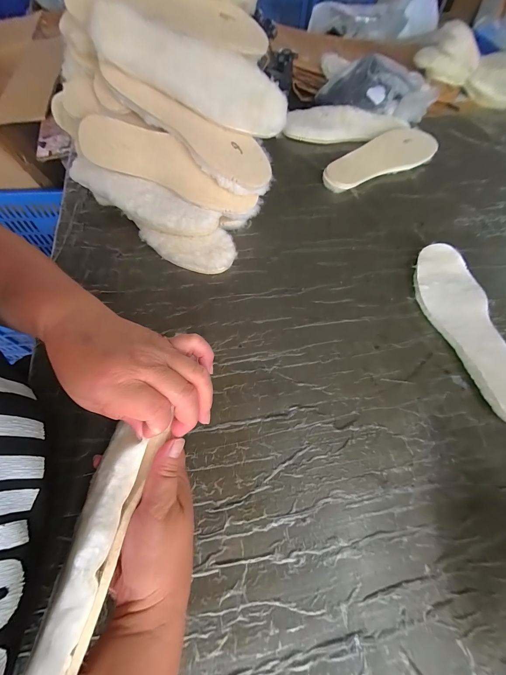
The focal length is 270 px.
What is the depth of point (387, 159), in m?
0.548
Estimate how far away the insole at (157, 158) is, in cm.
41.5
